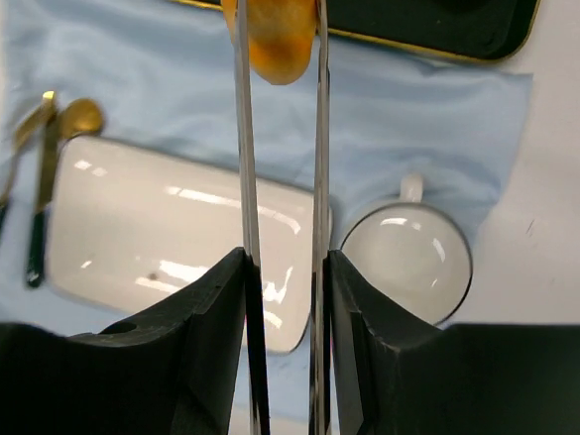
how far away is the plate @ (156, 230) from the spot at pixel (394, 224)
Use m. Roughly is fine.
0.22 meters
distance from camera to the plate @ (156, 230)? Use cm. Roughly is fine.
37 centimeters
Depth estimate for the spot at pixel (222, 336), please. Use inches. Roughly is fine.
4 inches
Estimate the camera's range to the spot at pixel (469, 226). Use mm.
338 millimeters
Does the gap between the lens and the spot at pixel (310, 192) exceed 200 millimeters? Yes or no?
yes
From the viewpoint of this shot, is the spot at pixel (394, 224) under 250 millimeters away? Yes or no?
no
